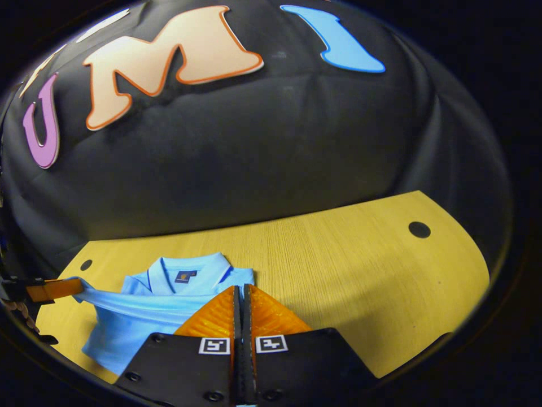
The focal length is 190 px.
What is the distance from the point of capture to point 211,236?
0.367 metres

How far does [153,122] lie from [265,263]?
1.096ft

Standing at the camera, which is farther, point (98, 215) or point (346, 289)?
point (98, 215)

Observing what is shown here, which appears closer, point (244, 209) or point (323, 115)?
point (323, 115)

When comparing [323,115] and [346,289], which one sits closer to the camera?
[346,289]

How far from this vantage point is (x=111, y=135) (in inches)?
8.55

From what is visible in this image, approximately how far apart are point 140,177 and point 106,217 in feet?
0.662

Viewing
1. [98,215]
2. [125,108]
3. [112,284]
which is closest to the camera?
[125,108]

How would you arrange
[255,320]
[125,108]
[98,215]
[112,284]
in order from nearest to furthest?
[255,320], [125,108], [112,284], [98,215]

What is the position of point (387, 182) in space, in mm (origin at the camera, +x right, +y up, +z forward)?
(296, 61, 382)

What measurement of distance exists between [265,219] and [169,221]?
0.217 meters

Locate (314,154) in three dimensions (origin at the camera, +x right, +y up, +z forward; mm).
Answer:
(82, 100, 314)

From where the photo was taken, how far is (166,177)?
0.966 feet

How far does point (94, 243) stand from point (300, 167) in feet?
2.203

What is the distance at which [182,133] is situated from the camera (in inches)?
10.04

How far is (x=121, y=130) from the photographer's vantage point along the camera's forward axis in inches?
8.61

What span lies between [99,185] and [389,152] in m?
0.666

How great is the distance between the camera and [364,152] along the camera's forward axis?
1.068 feet

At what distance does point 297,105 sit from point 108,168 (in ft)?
1.287

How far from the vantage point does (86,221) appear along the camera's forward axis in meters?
0.311

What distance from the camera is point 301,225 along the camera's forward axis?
358mm

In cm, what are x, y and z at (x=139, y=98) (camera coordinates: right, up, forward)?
(-21.5, 21.3, 19.7)

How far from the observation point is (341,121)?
0.934 feet
